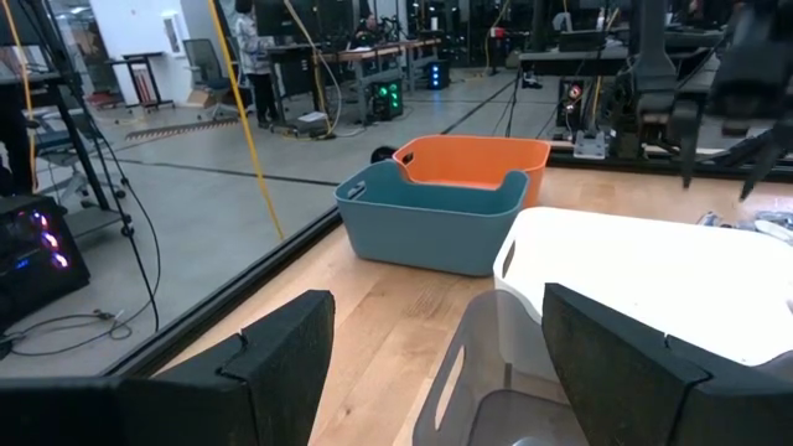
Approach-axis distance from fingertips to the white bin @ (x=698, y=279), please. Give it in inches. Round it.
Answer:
8in
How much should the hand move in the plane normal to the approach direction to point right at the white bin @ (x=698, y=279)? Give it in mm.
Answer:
right by 241mm, down by 100mm
